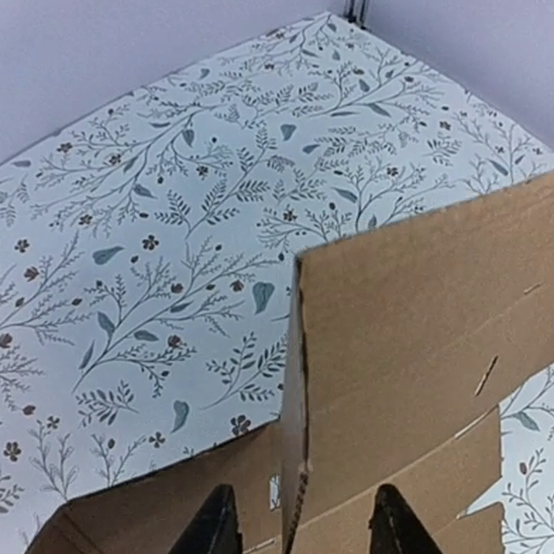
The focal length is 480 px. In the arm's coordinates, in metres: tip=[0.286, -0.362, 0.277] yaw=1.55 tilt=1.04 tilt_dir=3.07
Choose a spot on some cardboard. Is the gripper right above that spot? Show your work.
Cardboard: pixel (426, 316)
Going straight down, the gripper lands at: (269, 538)
Offset right in the picture: about 0.034 m
Offset up in the picture: about 0.052 m
Picture right, in the arm's axes = (cos(yaw), sin(yaw)) = (cos(1.55), sin(1.55)) = (0.021, 1.000)
Picture up, in the arm's axes = (-sin(yaw), cos(yaw)) = (-1.000, 0.021)
Move = offset right * picture right + offset up * picture up = 0.034 * (0.021, 1.000) + 0.052 * (-1.000, 0.021) = (-0.051, 0.035) m
Goal = tip + move = (0.286, -0.362) + (-0.051, 0.035) = (0.235, -0.327) m
Distance to move = sqrt((-0.051)^2 + 0.035^2) = 0.062 m
Lined up (within 0.02 m)? 0.062 >= 0.02, so no
